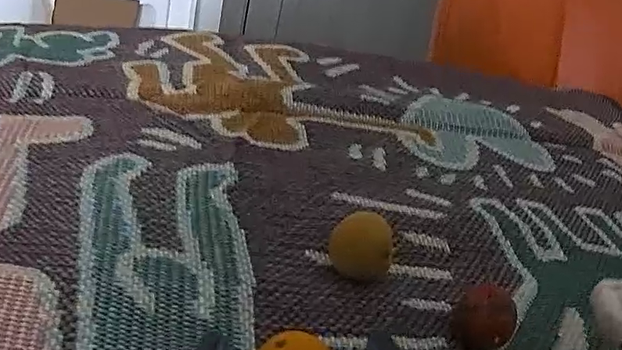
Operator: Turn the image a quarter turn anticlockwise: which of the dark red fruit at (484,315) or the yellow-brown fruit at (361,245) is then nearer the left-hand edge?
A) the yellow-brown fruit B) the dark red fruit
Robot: A
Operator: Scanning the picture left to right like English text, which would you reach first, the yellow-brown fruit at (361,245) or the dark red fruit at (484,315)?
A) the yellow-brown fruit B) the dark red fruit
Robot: A
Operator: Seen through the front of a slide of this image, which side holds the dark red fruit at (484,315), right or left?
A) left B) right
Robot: B
